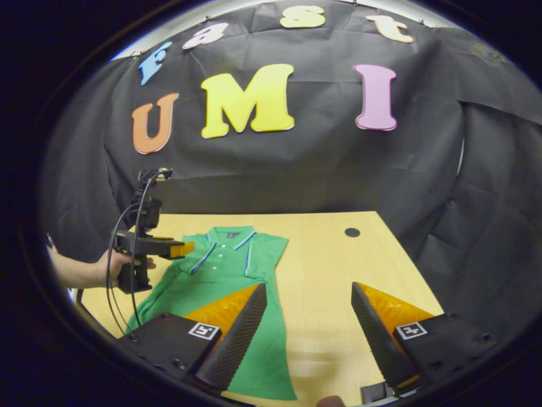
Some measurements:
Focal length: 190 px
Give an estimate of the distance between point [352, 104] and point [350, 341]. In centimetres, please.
Around 71.8 cm.
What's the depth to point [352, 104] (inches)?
Around 18.3 in.
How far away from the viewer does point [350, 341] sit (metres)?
Around 0.212 m.
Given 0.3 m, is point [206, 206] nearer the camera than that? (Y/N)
N.
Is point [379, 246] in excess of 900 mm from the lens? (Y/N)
N.
